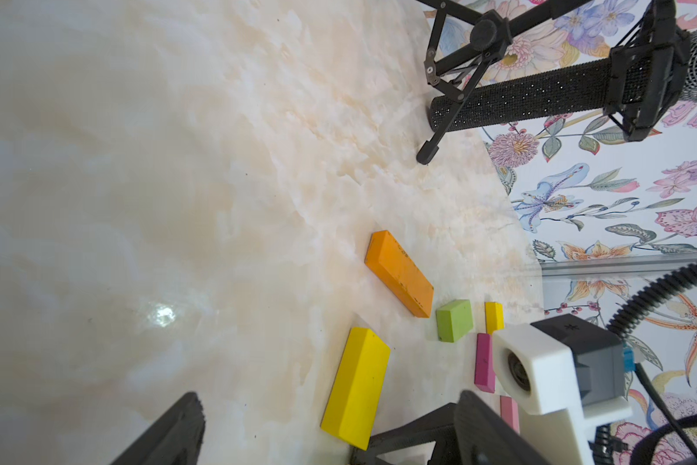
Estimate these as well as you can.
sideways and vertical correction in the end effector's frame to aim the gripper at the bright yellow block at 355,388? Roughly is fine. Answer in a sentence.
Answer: The alignment correction needed for the bright yellow block at 355,388 in the tool frame is 1 centimetre right and 6 centimetres down.
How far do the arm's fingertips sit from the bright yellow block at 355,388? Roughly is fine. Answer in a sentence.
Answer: The bright yellow block at 355,388 is located 9 centimetres from the end effector's fingertips.
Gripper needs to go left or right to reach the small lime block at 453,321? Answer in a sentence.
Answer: To bring the tool in line with the small lime block at 453,321, nudge it right.
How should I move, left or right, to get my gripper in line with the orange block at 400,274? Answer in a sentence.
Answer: Horizontally, the orange block at 400,274 is offset from the gripper to the right.
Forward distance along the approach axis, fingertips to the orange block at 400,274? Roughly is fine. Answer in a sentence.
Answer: Looking down the gripper's axis, the fingertips are behind the orange block at 400,274 by 13 centimetres.
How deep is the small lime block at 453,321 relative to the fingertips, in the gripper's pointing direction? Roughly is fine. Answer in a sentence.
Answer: The forward offset of the small lime block at 453,321 from the gripper's fingertips along the gripper's pointing direction is 16 centimetres.
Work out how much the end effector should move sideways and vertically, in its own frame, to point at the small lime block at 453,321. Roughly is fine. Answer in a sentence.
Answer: In the gripper's own frame, pointing the fingers straight at the small lime block at 453,321 calls for a shift of 12 centimetres right and 11 centimetres down.
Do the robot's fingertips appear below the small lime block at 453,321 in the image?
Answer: Yes.
